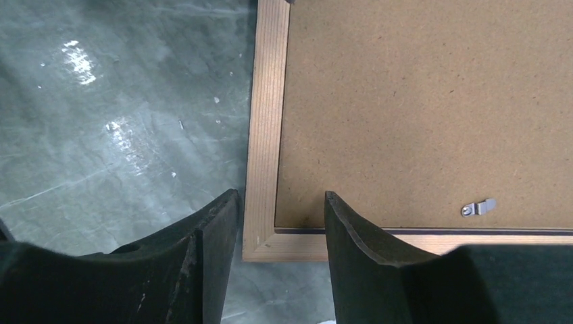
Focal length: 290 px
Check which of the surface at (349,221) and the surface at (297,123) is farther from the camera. the surface at (297,123)
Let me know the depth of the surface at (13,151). 13.7 centimeters
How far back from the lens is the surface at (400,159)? 16.4 centimeters
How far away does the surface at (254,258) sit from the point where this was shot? 14.4 centimeters
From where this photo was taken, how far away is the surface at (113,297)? 5.0 centimeters
